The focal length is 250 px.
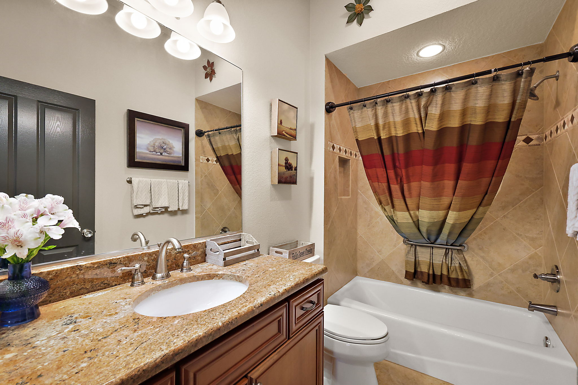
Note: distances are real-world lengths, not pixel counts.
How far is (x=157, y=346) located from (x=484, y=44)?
2677 mm

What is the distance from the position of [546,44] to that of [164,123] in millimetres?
2641

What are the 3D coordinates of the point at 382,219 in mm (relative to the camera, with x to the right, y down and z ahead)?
(947, 270, 2568)

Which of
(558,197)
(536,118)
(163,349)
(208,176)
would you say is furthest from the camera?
(536,118)

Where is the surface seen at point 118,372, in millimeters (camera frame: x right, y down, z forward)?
(-317, 335, 473)

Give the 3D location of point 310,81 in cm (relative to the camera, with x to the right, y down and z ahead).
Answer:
(18, -94, 214)

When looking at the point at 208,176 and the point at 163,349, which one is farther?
the point at 208,176

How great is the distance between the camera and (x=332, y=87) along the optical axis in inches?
85.3

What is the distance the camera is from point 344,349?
1.43 meters

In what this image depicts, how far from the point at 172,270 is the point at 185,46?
1.06m

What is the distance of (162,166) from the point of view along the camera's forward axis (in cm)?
114

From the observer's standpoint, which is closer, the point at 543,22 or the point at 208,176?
the point at 208,176

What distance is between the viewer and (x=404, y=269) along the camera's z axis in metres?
2.45

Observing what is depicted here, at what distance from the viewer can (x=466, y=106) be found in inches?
66.8

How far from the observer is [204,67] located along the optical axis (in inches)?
51.9

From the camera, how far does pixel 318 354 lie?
116 centimetres

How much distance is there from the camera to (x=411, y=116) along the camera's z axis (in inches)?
72.9

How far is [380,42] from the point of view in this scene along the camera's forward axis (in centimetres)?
189

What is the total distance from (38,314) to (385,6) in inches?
93.6

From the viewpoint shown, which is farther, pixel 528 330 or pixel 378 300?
pixel 378 300

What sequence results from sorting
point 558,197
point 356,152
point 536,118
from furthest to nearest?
point 356,152 → point 536,118 → point 558,197

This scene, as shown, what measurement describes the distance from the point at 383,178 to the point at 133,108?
67.3 inches

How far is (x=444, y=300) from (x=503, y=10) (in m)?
2.10
